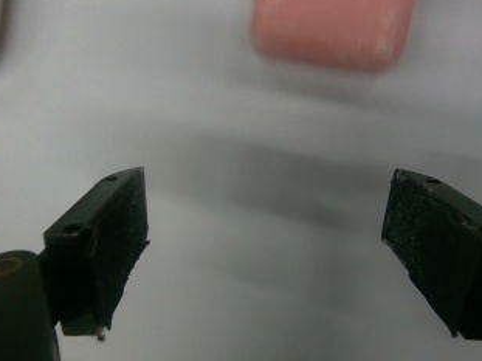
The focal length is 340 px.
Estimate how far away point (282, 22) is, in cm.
11.2
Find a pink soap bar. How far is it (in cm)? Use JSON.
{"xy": [338, 28], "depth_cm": 10.7}
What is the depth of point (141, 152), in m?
0.151
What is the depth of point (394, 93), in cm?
13.1
